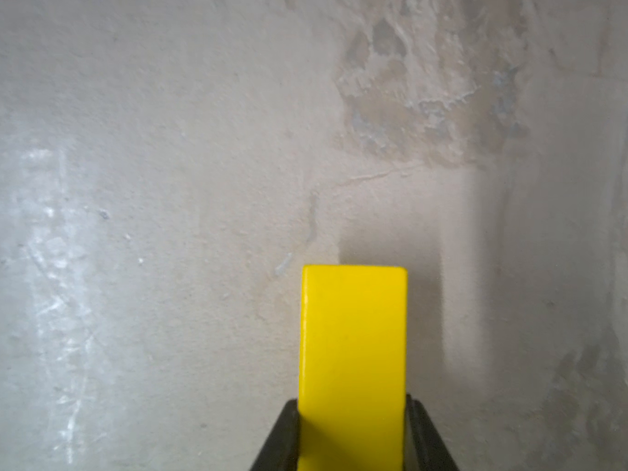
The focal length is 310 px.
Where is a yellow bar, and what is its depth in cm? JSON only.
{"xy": [352, 367], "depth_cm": 8.7}
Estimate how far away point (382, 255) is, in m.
0.12
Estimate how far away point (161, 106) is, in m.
0.11
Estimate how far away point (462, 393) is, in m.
0.13
